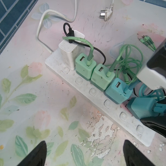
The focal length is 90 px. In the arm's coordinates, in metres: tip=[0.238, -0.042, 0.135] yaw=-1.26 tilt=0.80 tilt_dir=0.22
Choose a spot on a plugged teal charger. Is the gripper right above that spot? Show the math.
Plugged teal charger: pixel (117, 90)
Where the gripper would land: (78, 133)
Error right in the picture ≈ 0.070 m
Error up in the picture ≈ 0.074 m
Picture right, in the arm's axes = (cos(yaw), sin(yaw)) = (cos(-1.26), sin(-1.26)) = (0.306, -0.952)
Picture up, in the arm's axes = (-sin(yaw), cos(yaw)) = (0.952, 0.306)
Move = error right · picture right + error up · picture up = 0.070 · (0.306, -0.952) + 0.074 · (0.952, 0.306) = (0.092, -0.044) m
New position = tip + move = (0.238, -0.042) + (0.092, -0.044) = (0.330, -0.086) m
Distance to move = √(0.092² + (-0.044)²) = 0.102 m
Lined up (within 0.02 m)? 0.102 ≥ 0.02, so no
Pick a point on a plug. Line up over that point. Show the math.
Plug: pixel (141, 107)
Where the gripper would land: (78, 133)
Error right in the picture ≈ 0.106 m
Error up in the picture ≈ 0.045 m
Picture right, in the arm's axes = (cos(yaw), sin(yaw)) = (cos(-1.26), sin(-1.26)) = (0.306, -0.952)
Picture up, in the arm's axes = (-sin(yaw), cos(yaw)) = (0.952, 0.306)
Move = error right · picture right + error up · picture up = 0.106 · (0.306, -0.952) + 0.045 · (0.952, 0.306) = (0.075, -0.087) m
New position = tip + move = (0.238, -0.042) + (0.075, -0.087) = (0.313, -0.129) m
Distance to move = √(0.075² + (-0.087)²) = 0.115 m
Already lined up (within 0.02 m)? 0.115 ≥ 0.02, so no
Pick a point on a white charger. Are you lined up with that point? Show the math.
White charger: pixel (69, 48)
Where the gripper would land: (78, 133)
Error right in the picture ≈ -0.023 m
Error up in the picture ≈ 0.155 m
Picture right, in the arm's axes = (cos(yaw), sin(yaw)) = (cos(-1.26), sin(-1.26)) = (0.306, -0.952)
Picture up, in the arm's axes = (-sin(yaw), cos(yaw)) = (0.952, 0.306)
Move = error right · picture right + error up · picture up = -0.023 · (0.306, -0.952) + 0.155 · (0.952, 0.306) = (0.141, 0.069) m
New position = tip + move = (0.238, -0.042) + (0.141, 0.069) = (0.379, 0.027) m
Distance to move = √(0.141² + 0.069²) = 0.157 m
Lined up (within 0.02 m)? 0.157 ≥ 0.02, so no
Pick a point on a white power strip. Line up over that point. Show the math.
White power strip: pixel (84, 92)
Where the gripper would land: (78, 133)
Error right in the picture ≈ 0.012 m
Error up in the picture ≈ 0.086 m
Picture right, in the arm's axes = (cos(yaw), sin(yaw)) = (cos(-1.26), sin(-1.26)) = (0.306, -0.952)
Picture up, in the arm's axes = (-sin(yaw), cos(yaw)) = (0.952, 0.306)
Move = error right · picture right + error up · picture up = 0.012 · (0.306, -0.952) + 0.086 · (0.952, 0.306) = (0.086, 0.015) m
New position = tip + move = (0.238, -0.042) + (0.086, 0.015) = (0.324, -0.027) m
Distance to move = √(0.086² + 0.015²) = 0.087 m
Already lined up (within 0.02 m)? 0.087 ≥ 0.02, so no
